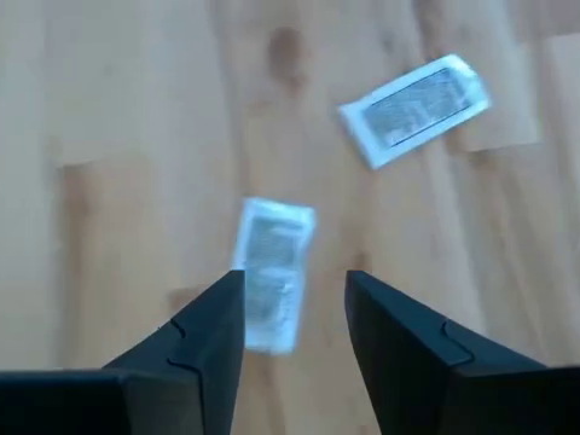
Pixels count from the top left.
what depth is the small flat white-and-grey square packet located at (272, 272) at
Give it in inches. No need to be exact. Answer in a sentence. The distance between the lens and the small flat white-and-grey square packet located at (272, 272) is 7 inches.
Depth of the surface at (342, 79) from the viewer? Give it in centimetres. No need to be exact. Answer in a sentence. The distance from the camera to the surface at (342, 79) is 18 centimetres.
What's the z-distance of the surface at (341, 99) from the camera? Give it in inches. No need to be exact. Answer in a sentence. The surface at (341, 99) appears at a camera distance of 7 inches.
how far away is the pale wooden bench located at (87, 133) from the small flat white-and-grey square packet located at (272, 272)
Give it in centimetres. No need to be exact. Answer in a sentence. The 3D distance between the small flat white-and-grey square packet located at (272, 272) and the pale wooden bench located at (87, 133) comes to 11 centimetres.
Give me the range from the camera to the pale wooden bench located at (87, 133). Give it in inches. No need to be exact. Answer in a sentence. The pale wooden bench located at (87, 133) is at a depth of 7 inches.
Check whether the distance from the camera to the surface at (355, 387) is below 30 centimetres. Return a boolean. True
